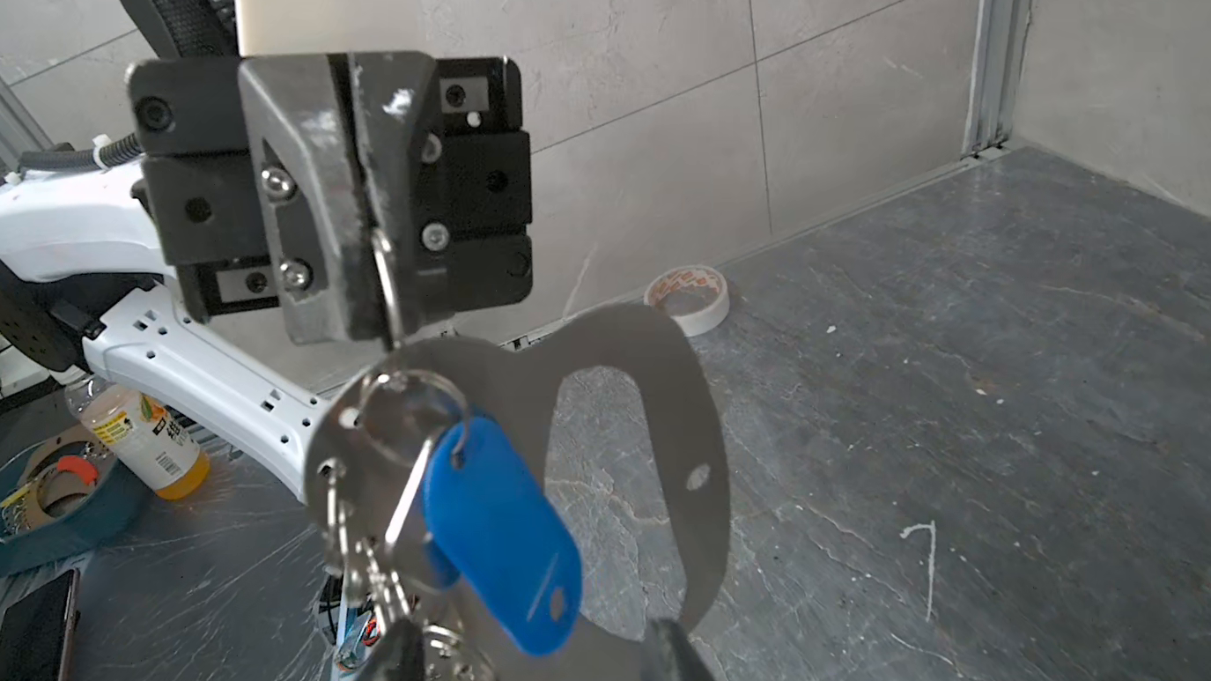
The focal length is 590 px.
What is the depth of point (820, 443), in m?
0.492
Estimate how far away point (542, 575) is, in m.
0.094
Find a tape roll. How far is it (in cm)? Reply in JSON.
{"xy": [697, 284], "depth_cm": 67.4}
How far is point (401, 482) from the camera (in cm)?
9.3
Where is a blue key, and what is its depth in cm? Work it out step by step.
Position in the image: (497, 530)
Opposite edges: (459, 569), (552, 506)
Size in the image = √((552 - 459)² + (569 - 506)²) = 112 px
Actual size ≈ 1.7 cm
Distance = focal length × actual size / size in the image = 590 × 1.7 / 112 = 9.0 cm
